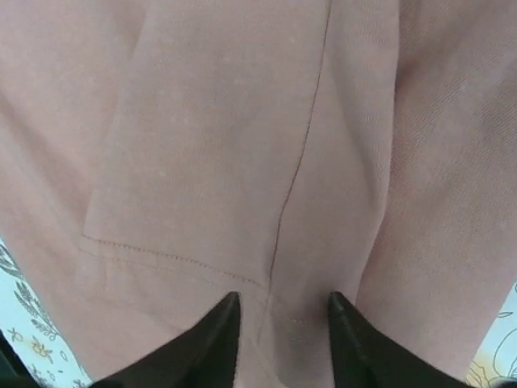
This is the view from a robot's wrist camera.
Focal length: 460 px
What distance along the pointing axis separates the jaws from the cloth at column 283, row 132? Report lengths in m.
0.04
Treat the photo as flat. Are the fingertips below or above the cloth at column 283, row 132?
below
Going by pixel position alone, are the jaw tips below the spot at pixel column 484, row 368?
no
